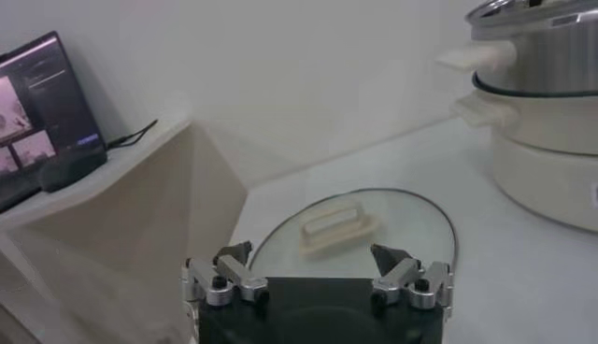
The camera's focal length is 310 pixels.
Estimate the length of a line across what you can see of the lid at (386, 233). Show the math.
Actual size ~ 26.6 cm
Edges: (271, 233), (454, 233)
Apparent size = 454 - 271 = 183 px
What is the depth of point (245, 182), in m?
0.721
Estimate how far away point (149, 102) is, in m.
0.657
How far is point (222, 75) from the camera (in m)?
0.628
